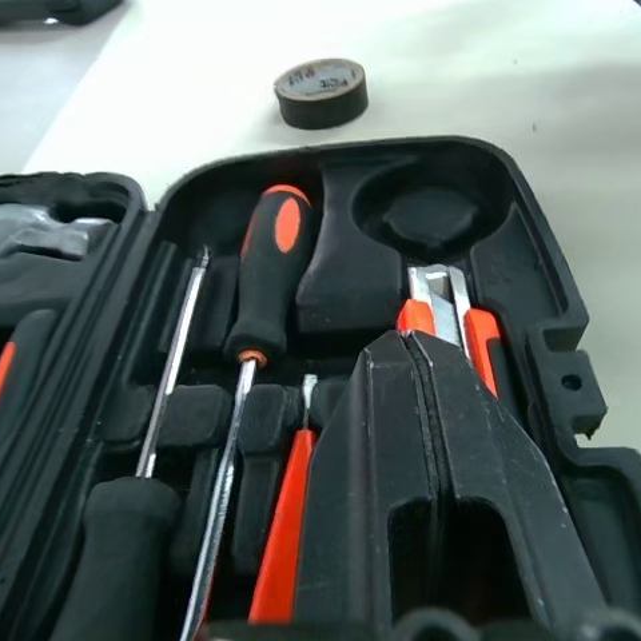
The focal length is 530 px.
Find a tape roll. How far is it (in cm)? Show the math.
Location: (321, 92)
Endpoints: (278, 103), (367, 85)
Size in pixels = √((367 - 278)² + (103 - 85)²) = 91 px
True size ≈ 5.1 cm
Distance = focal length · true size / size in pixels = 530 · 5.1 / 91 = 29.7 cm
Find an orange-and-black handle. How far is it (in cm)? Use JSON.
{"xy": [267, 266], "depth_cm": 17.9}
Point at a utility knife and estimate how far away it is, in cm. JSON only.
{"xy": [437, 309], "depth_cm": 15.7}
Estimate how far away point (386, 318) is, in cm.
16.6
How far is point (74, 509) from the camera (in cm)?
12.9
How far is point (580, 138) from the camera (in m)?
0.250
